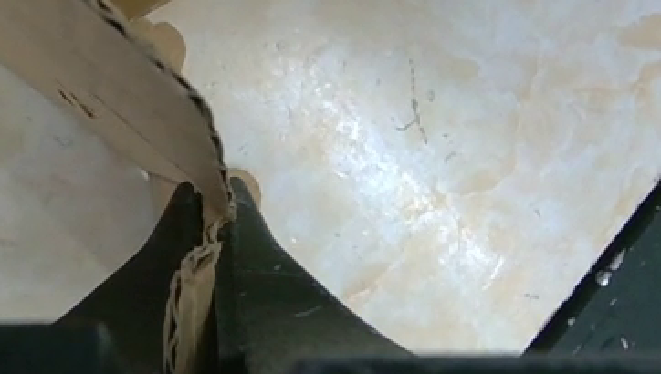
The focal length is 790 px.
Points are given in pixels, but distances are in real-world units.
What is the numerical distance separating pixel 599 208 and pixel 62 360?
0.322 meters

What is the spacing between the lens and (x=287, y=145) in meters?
0.290

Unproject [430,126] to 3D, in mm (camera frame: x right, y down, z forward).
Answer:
(37, -24, 309)

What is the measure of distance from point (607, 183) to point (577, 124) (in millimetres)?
26

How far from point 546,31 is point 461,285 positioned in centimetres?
10.7

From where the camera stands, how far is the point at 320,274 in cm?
29.4

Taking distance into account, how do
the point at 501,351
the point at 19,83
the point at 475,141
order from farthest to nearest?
1. the point at 475,141
2. the point at 19,83
3. the point at 501,351

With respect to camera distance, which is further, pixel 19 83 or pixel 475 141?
pixel 475 141

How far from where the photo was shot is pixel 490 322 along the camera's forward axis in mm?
316

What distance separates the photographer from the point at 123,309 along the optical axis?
8.6 cm

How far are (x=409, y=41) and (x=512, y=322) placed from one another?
0.114 m

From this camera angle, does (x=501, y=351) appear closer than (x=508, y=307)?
Yes

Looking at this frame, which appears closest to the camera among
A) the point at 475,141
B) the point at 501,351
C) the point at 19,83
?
the point at 501,351

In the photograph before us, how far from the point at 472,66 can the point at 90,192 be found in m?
0.154

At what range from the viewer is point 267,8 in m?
0.287

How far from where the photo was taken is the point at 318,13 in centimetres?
29.4

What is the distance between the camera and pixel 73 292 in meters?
0.264

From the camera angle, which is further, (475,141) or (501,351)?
(475,141)

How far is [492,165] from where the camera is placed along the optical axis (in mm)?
318

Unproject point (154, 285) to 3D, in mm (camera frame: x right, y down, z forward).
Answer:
(-21, 12, 94)

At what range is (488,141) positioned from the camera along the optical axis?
12.49 inches

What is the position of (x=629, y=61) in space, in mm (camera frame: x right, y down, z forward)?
(121, -53, 340)

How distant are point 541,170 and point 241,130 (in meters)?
0.121
